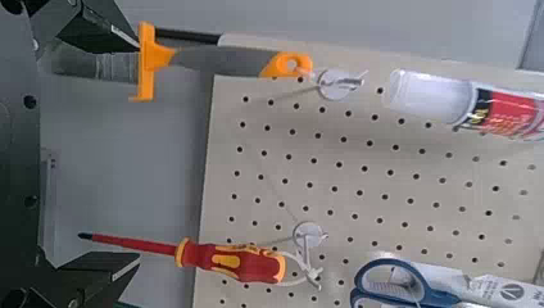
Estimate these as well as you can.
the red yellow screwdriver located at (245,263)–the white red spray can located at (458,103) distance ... 21.0 cm.
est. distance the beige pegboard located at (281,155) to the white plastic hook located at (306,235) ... 9.9 cm.
